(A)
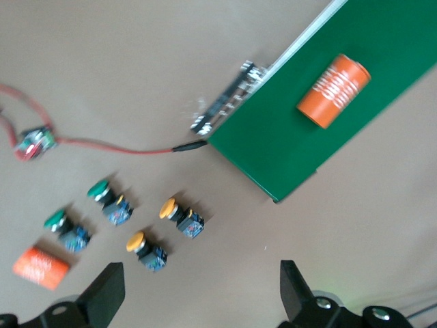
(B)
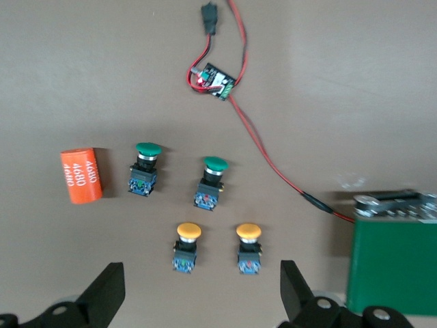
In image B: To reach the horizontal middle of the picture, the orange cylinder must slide right.
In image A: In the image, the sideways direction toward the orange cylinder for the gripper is right.
